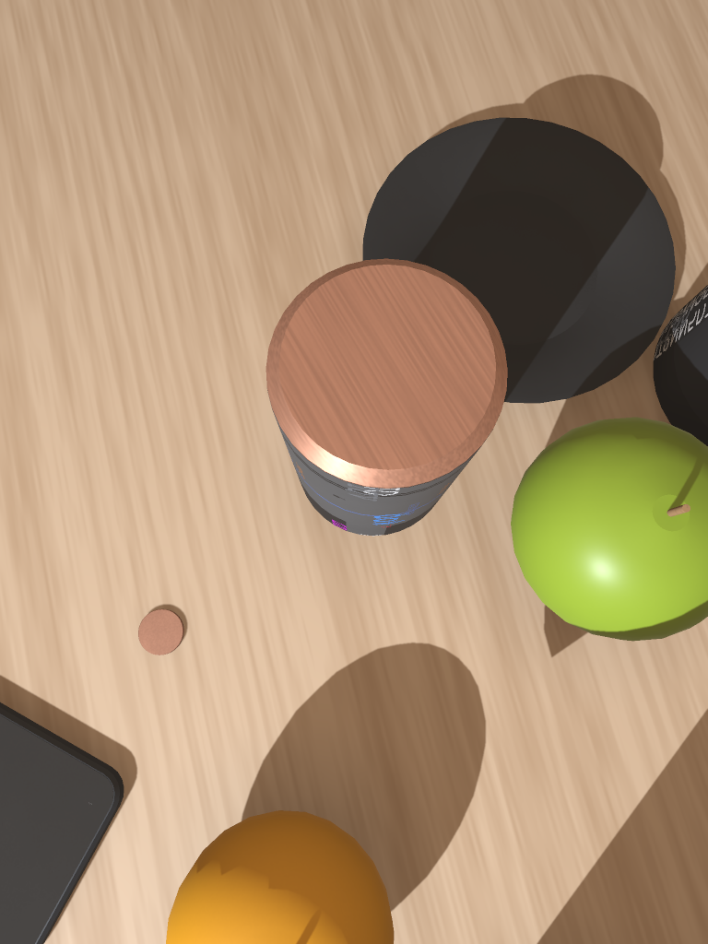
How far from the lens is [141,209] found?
1.063ft

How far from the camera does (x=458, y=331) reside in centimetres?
18.2

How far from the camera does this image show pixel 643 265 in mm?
306

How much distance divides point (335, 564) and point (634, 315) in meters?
0.173

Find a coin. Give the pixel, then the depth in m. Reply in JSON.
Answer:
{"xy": [160, 631], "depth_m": 0.282}

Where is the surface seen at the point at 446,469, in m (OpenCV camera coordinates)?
(0.024, -0.001, 0.177)

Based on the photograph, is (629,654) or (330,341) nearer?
(330,341)

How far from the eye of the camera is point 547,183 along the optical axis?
320mm

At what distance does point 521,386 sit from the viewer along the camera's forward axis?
0.960ft

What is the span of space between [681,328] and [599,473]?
0.097 meters

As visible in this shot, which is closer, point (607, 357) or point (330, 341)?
point (330, 341)

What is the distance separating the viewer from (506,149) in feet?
1.045

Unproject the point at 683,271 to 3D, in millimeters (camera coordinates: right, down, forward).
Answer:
(156, -95, 319)

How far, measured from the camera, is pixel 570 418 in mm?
304

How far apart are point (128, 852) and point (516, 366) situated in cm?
25.7

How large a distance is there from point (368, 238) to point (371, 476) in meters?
0.169

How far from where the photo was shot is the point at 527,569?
24.8cm

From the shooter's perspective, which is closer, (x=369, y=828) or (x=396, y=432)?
(x=396, y=432)
